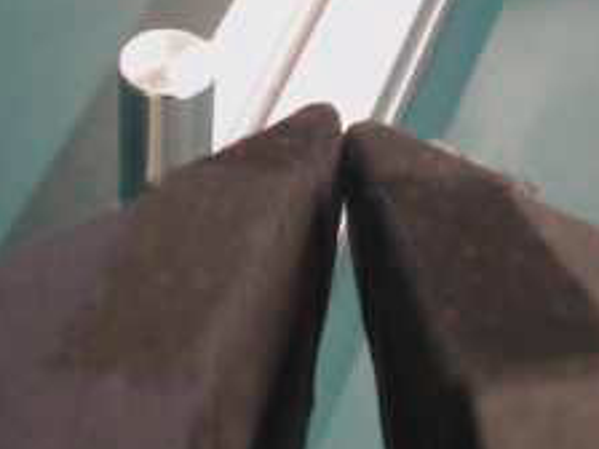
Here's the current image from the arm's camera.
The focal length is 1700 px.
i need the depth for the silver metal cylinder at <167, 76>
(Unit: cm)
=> 19.5 cm
